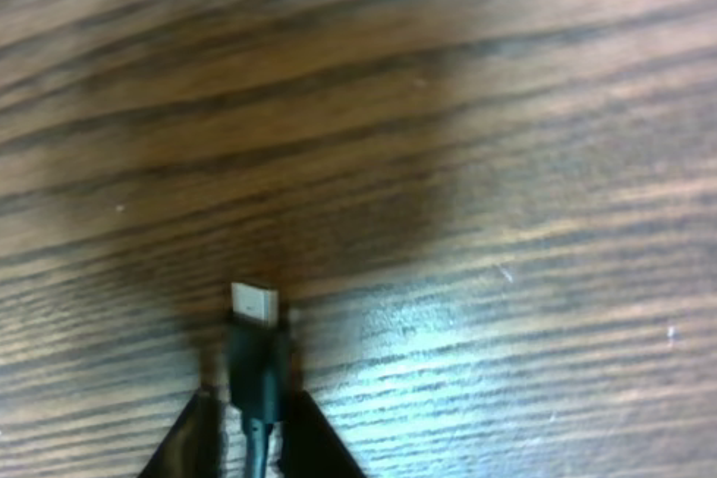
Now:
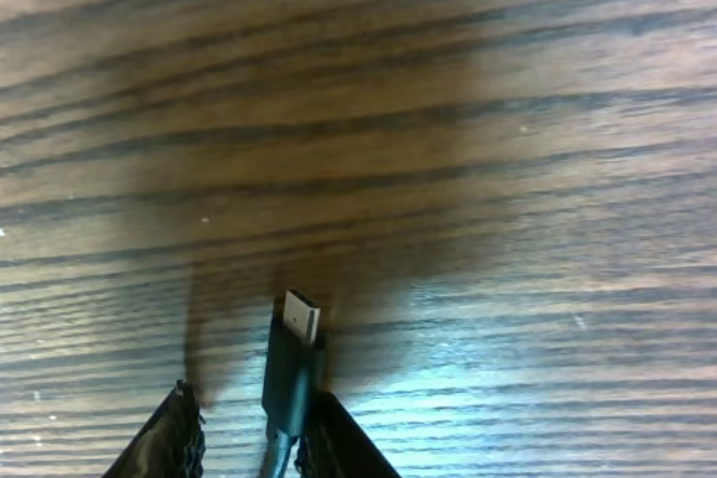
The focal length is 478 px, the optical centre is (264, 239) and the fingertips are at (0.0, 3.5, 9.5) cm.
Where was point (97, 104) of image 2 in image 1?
out of view
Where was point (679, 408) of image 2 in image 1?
[613, 350]
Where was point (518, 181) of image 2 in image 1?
[423, 137]
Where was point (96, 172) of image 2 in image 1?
[2, 170]
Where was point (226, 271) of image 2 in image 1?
[150, 259]
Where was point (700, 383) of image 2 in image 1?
[629, 322]
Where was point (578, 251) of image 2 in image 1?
[492, 202]
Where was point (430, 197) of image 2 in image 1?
[338, 162]
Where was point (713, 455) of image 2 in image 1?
[652, 394]
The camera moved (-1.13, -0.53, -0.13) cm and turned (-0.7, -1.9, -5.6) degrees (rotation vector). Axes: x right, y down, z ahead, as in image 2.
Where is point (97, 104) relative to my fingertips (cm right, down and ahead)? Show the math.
Same point in image 1: out of view, so can't triangulate
Depth by eye ≈ 7.9 cm
Right of the camera = (x - centre x) × depth / focal length = (97 - 264) × 7.9 / 478 = -2.8 cm
Down from the camera = (y - centre y) × depth / focal length = (104 - 239) × 7.9 / 478 = -2.2 cm
Offset = (right, down, depth) - fingertips = (-2.8, -2.2, 7.9) - (0.0, 3.5, 9.5) = (-2.8, -5.7, -1.6) cm
Would closing now pinch that exact spot? no
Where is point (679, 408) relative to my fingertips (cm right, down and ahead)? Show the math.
Same point in image 1: (613, 350)
Lens distortion: small
With the camera's turn undone = (613, 350) rotated by (0.7, 1.9, 5.6) degrees = (624, 382)
Shift in x = 624 - 679 = -55 px
Pixels from centre = 624 - 264 = 360 px
Depth = (focal length × move right - pixels from centre × move ahead) / shift = (478 × (-1.13) - 360 × (-0.13)) / (-55) = (-540.14 - (-46.8)) / (-55) = -493.34 / (-55) = 9.0 cm
Right of the camera = (x - centre x) × depth / focal length = (679 - 264) × 9.0 / 478 = 7.8 cm
Down from the camera = (y - centre y) × depth / focal length = (408 - 239) × 9.0 / 478 = 3.2 cm
Offset = (right, down, depth) - fingertips = (7.8, 3.2, 9.0) - (0.0, 3.5, 9.5) = (7.8, -0.3, -0.5) cm
Would closing now pinch that exact spot? no
